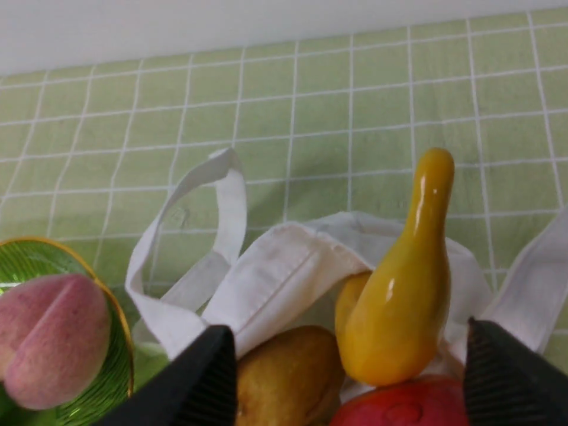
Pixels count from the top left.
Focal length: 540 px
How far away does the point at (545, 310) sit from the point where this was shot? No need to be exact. The z-distance from the camera to the point at (545, 310) is 8 inches.
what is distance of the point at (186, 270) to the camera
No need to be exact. The depth at the point at (186, 270) is 16 inches.
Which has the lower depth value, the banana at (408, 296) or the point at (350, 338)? Comparing the banana at (408, 296) and the point at (350, 338), the smaller distance from the camera belongs to the banana at (408, 296).
